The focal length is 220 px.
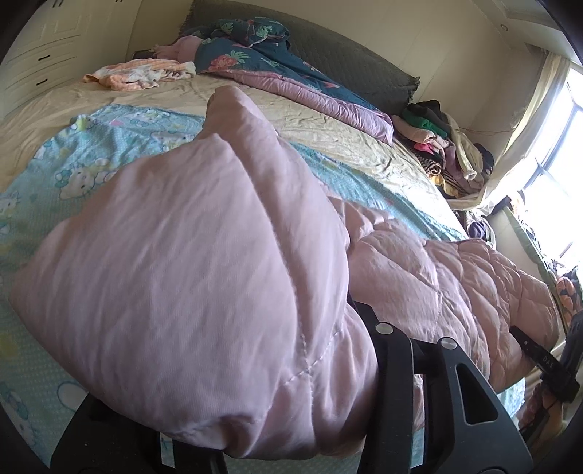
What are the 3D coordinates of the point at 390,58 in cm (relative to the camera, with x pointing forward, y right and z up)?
(151.3, 95.8, 166.6)

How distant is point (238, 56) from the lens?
88.1cm

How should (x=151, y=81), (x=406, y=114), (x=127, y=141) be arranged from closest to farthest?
(x=127, y=141) → (x=151, y=81) → (x=406, y=114)

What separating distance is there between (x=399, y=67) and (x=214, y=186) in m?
2.436

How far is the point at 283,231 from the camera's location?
0.076m

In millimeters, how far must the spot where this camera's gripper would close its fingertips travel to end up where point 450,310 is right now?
129

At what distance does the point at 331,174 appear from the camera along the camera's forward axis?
1.691 ft

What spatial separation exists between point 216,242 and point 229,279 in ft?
0.040

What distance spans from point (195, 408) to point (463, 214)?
6.393 feet

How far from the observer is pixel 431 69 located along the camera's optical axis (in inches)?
59.43

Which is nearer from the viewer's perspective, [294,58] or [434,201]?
[434,201]

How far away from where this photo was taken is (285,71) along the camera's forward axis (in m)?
0.979

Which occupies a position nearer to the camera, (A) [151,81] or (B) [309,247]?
(B) [309,247]

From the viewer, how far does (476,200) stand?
4.453ft

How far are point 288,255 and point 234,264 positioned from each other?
0.060ft

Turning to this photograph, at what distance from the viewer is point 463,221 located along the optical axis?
136.8cm

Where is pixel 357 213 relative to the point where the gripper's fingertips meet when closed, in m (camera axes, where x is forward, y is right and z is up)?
(0.048, 0.055, 0.050)

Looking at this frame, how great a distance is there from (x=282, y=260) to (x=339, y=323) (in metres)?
0.028

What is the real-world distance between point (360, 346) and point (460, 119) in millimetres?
2968

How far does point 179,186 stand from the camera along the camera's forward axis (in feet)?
0.235

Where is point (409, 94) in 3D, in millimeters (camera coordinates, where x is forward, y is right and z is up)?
(1577, 1097, 1267)

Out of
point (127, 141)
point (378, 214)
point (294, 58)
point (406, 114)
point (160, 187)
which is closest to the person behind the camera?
point (160, 187)

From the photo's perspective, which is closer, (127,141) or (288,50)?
(127,141)

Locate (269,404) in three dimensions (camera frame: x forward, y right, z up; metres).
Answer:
(0.048, -0.006, -0.048)

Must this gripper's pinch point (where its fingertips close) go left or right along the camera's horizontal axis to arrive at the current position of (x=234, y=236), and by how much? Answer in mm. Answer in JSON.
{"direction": "left", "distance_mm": 17}

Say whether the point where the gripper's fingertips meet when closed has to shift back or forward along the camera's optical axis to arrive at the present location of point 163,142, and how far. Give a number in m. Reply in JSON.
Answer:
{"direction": "forward", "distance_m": 0.218}

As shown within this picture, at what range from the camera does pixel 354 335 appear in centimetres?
6.7
